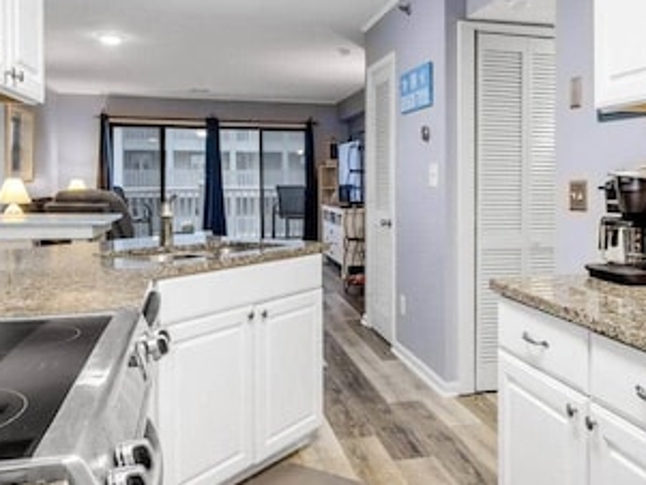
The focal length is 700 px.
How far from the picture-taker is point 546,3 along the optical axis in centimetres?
321

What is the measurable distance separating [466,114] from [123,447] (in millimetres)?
2880

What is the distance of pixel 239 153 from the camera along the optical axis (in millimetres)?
10715

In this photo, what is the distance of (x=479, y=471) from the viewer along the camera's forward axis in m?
2.79

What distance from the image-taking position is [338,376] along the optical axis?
4115 mm

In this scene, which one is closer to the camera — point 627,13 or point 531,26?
point 627,13

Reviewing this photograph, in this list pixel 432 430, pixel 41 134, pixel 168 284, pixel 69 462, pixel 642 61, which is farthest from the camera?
pixel 41 134

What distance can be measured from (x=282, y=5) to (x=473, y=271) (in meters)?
2.24

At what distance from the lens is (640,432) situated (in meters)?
1.32

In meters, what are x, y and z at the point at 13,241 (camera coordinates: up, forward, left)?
(0.04, 5.10, 2.03)

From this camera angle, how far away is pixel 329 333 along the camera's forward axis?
17.1 feet

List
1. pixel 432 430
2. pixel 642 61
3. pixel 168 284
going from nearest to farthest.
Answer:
pixel 642 61 < pixel 168 284 < pixel 432 430

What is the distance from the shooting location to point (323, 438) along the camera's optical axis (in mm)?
3206

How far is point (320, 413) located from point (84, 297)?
4.93 ft

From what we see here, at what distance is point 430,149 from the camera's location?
12.6ft

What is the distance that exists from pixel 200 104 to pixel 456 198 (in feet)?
24.0

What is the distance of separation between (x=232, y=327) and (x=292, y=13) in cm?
291

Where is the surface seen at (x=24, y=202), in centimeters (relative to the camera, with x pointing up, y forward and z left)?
(45, 779, 301)

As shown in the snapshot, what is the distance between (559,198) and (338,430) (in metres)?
1.44

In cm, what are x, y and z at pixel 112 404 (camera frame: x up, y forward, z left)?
(-23, 110, 29)

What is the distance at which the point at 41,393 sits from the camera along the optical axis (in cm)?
110

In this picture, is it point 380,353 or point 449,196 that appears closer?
point 449,196

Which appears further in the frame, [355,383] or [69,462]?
[355,383]
